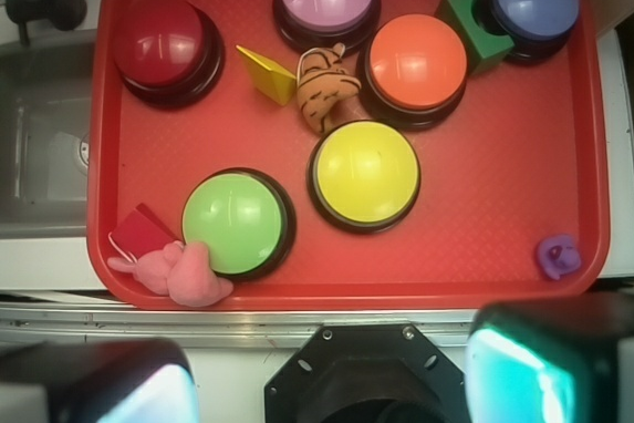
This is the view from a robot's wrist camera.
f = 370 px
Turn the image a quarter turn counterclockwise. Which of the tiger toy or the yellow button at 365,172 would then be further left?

the tiger toy

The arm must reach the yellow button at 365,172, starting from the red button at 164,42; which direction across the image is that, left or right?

right

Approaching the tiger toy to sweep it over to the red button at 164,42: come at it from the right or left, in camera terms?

right

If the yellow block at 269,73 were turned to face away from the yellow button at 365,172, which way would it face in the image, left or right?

left

